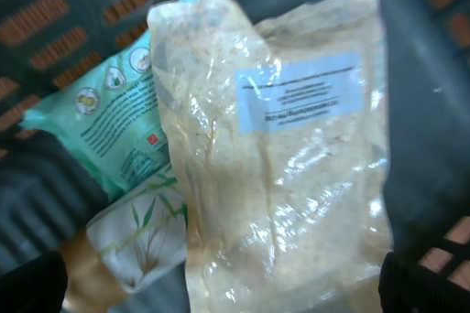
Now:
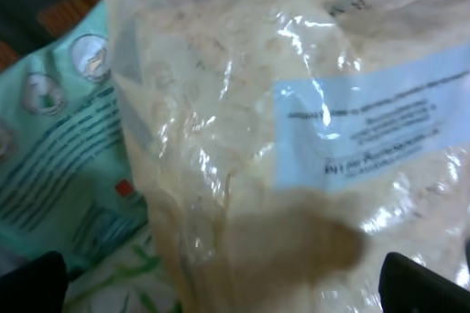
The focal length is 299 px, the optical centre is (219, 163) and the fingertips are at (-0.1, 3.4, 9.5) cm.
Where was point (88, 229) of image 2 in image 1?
[129, 164]
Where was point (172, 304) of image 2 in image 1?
[181, 205]
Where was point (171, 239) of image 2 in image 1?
[182, 160]
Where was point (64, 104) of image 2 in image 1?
[124, 85]
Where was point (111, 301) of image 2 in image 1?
[145, 201]
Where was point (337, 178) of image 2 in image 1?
[273, 124]
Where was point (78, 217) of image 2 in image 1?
[125, 155]
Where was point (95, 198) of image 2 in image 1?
[135, 145]
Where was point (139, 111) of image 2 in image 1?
[166, 86]
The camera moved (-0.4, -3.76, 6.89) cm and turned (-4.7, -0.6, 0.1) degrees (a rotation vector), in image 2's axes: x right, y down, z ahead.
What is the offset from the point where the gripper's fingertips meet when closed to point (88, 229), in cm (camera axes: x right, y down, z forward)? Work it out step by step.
Same point in image 1: (129, 164)
Lens distortion: small
Without the rotation = (129, 164) rotated by (4.7, 0.6, -0.1) degrees = (132, 140)
Disparity in y = 140 − 229 = -89 px
Pixels from centre = 140 − 163 = -23 px
Depth = (focal length × move down − pixels from centre × move ahead) / disparity = (299 × (-3.76) − (-23) × 6.89) / (-89) = (-1124.24 − (-158.47)) / (-89) = -965.77 / (-89) = 10.9 cm
Right of the camera = (x − centre x) × depth / focal length = (88 − 219) × 10.9 / 299 = -4.8 cm
Down from the camera = (y − centre y) × depth / focal length = (229 − 163) × 10.9 / 299 = 2.4 cm
From the fingertips = (right, down, depth) − fingertips = (-4.8, 2.4, 10.9) − (-0.1, 3.4, 9.5) = (-4.7, -1.0, 1.4) cm
Between the fingers? no
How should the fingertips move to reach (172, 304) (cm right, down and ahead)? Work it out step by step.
Same point in image 1: (181, 205)
Lens distortion: small
Without the rotation = (181, 205) rotated by (4.7, 0.6, -0.1) degrees = (185, 180)
Disparity in y = 180 − 304 = -124 px
Pixels from centre = 180 − 163 = 17 px
Depth = (focal length × move down − pixels from centre × move ahead) / disparity = (299 × (-3.76) − 17 × 6.89) / (-124) = (-1124.24 − 117.13) / (-124) = -1241.37 / (-124) = 10.0 cm
Right of the camera = (x − centre x) × depth / focal length = (172 − 219) × 10.0 / 299 = -1.6 cm
Down from the camera = (y − centre y) × depth / focal length = (304 − 163) × 10.0 / 299 = 4.7 cm
From the fingertips = (right, down, depth) − fingertips = (-1.6, 4.7, 10.0) − (-0.1, 3.4, 9.5) = (-1.5, 1.3, 0.5) cm
Between the fingers? maybe
